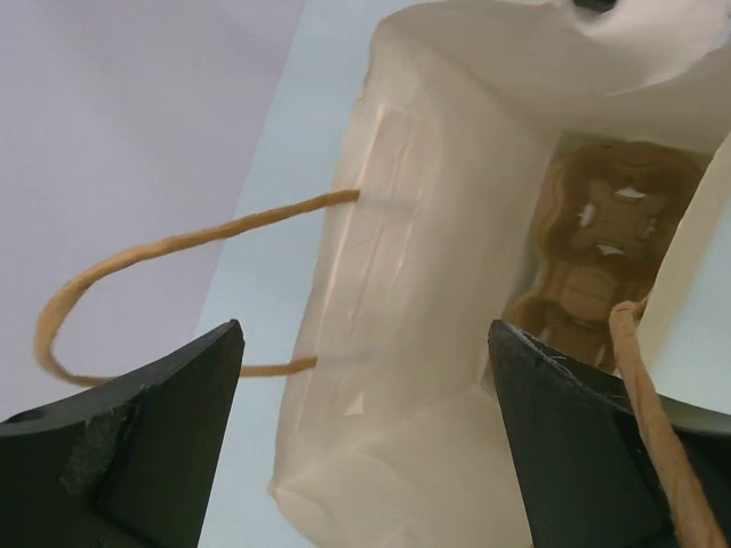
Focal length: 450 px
1. Distance to the spot at pixel (146,354) exceeds distance to the spot at pixel (386,168) by how much (mm)? Answer in JSON.
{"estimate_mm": 472}
2. Under 1100 millimeters from the camera, the spot at pixel (146,321)? Answer in JSON.
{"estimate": true}
3. How much further from the camera does the spot at pixel (22,259) appear to be than the spot at pixel (375,344) (mm)? Answer in JSON.
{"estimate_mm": 270}
4. Estimate the camera's range to the spot at pixel (17,305). Report lengths in mm. Answer in JSON.
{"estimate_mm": 522}
